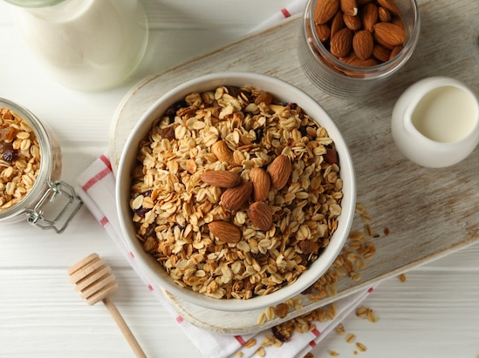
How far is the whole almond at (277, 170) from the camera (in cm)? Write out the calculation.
Edge pixels: (279, 155), (279, 189)
Actual size ~ 2.2 cm
Size in the image = 189 - 155 = 34 px
Focal length ~ 910 px
Depth = focal length * actual size / size in the image = 910 * 2.2 / 34 = 58.9 cm
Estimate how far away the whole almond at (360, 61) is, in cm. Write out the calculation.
Edge pixels: (341, 57), (376, 65)
Actual size ~ 2.4 cm
Size in the image = sqrt((376 - 341)**2 + (65 - 57)**2) = 36 px
Depth = focal length * actual size / size in the image = 910 * 2.4 / 36 = 60.7 cm
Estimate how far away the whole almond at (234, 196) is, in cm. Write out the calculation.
Edge pixels: (224, 208), (250, 181)
Actual size ~ 2.4 cm
Size in the image = sqrt((250 - 224)**2 + (208 - 181)**2) = 37 px
Depth = focal length * actual size / size in the image = 910 * 2.4 / 37 = 59.0 cm
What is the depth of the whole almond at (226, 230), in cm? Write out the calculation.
Edge pixels: (208, 226), (241, 237)
Actual size ~ 2.2 cm
Size in the image = sqrt((241 - 208)**2 + (237 - 226)**2) = 35 px
Depth = focal length * actual size / size in the image = 910 * 2.2 / 35 = 57.2 cm
